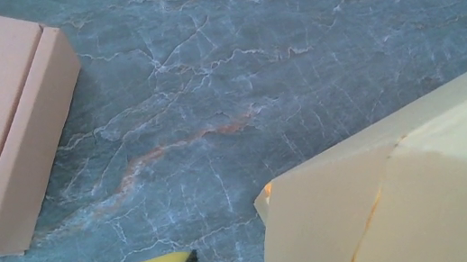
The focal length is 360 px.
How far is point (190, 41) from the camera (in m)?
0.214
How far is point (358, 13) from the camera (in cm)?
23.9
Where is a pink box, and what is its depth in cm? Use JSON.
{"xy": [13, 137], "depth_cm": 14.5}
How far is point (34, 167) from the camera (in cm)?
16.0
